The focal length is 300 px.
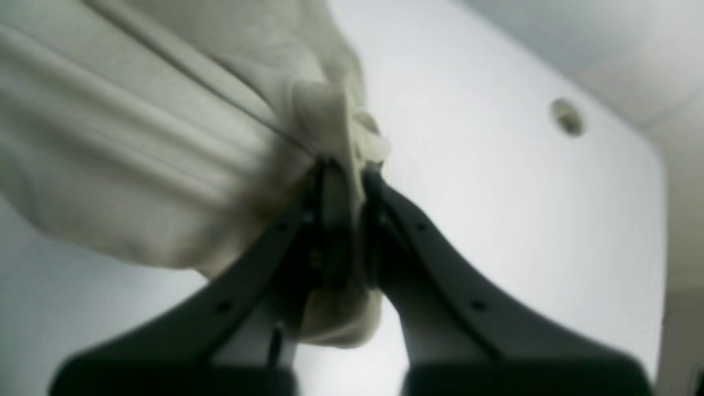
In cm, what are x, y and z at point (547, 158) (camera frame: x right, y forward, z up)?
(28.6, 44.0, 5.9)

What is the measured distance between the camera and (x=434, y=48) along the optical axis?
427 mm

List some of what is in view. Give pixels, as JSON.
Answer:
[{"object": "T-shirt", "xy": [137, 143]}]

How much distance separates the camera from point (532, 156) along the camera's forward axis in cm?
43.2

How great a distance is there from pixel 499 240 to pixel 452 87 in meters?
0.216

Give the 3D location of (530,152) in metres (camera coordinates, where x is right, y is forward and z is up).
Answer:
(0.256, 0.433, 0.066)

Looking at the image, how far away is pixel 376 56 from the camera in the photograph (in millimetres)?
383

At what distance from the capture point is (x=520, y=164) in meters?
0.421

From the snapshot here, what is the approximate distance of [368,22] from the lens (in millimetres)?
394

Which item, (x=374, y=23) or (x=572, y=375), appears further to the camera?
(x=374, y=23)

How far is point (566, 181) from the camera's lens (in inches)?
17.34

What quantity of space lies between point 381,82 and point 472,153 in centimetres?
15.0

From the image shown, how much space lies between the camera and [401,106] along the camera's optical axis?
1.242 ft

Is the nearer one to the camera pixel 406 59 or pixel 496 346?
pixel 496 346

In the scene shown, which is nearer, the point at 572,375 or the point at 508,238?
the point at 572,375

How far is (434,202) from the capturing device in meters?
0.355

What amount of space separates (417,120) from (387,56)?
0.095m

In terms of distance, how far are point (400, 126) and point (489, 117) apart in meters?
0.149
